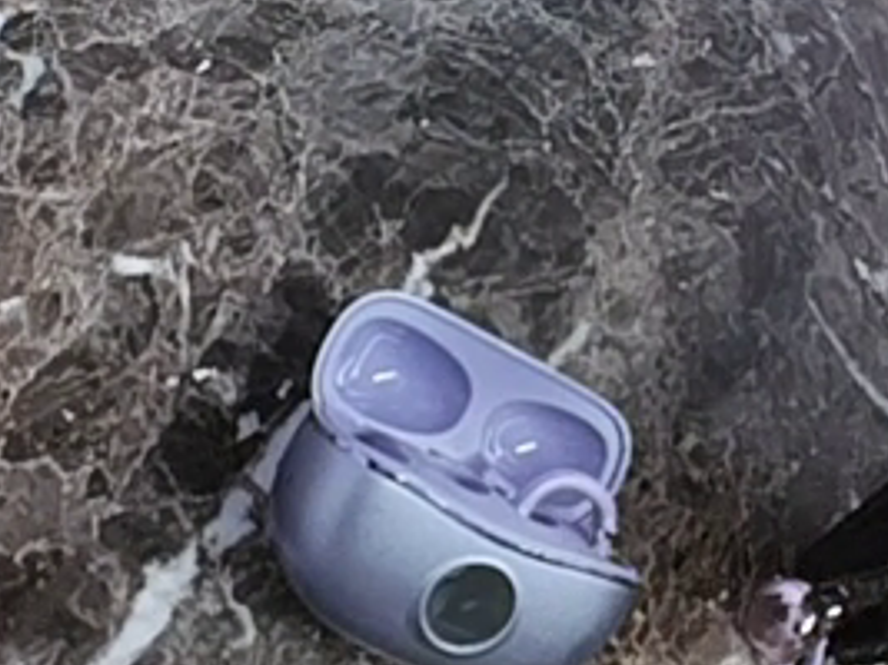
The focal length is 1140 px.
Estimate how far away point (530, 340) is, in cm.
23.3
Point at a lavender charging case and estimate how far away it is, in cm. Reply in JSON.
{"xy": [444, 487], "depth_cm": 16.7}
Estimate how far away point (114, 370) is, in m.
0.174
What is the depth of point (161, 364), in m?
0.180
